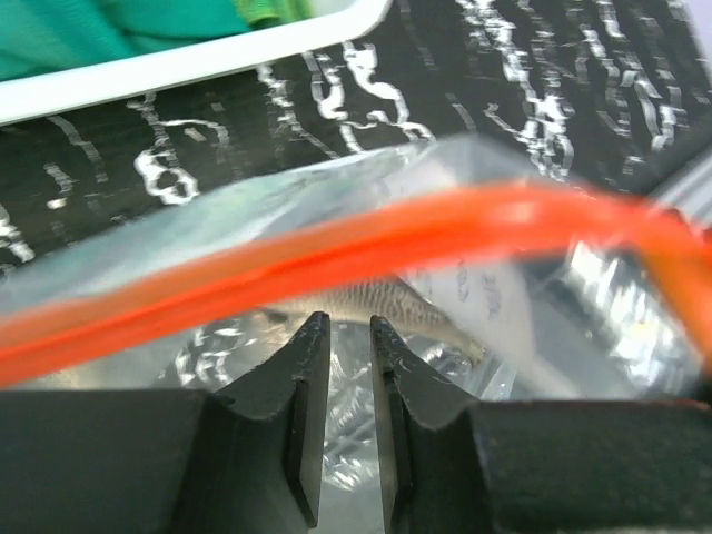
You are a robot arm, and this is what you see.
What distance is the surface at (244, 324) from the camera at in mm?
287
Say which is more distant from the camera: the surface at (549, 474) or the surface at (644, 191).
surface at (644, 191)
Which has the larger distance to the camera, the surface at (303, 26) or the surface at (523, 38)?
surface at (523, 38)
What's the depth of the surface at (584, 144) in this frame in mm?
407
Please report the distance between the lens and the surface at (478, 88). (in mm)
365
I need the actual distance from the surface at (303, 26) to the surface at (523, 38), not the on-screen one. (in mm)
272
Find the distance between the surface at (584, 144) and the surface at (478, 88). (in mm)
125
